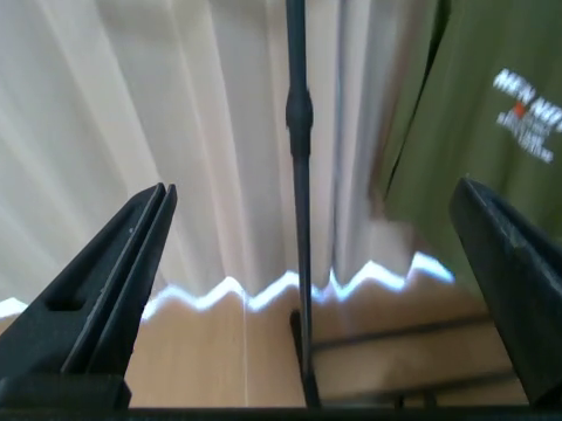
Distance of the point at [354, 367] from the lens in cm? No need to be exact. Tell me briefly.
Somewhere near 97 centimeters.
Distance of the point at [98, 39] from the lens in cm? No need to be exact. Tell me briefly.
Somewhere near 57 centimeters.
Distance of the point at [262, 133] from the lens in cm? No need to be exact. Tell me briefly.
Somewhere near 71 centimeters.
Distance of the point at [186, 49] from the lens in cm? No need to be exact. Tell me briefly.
Somewhere near 59 centimeters.
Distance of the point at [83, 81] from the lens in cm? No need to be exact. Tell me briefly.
Somewhere near 61 centimeters.
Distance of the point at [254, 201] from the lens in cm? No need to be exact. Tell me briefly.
Somewhere near 82 centimeters.
